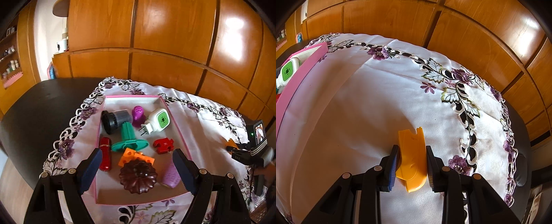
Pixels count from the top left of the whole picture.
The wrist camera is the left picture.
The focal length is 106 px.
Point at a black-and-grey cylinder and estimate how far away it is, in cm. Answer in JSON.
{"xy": [114, 120], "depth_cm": 22.9}
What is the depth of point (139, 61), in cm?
46.1
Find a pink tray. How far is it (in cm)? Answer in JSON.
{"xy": [177, 146], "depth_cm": 24.1}
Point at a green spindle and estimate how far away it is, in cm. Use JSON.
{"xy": [128, 138], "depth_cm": 21.0}
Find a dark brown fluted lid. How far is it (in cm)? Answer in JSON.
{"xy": [138, 176], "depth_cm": 14.1}
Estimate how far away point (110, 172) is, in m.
0.187
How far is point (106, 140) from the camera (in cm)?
21.6
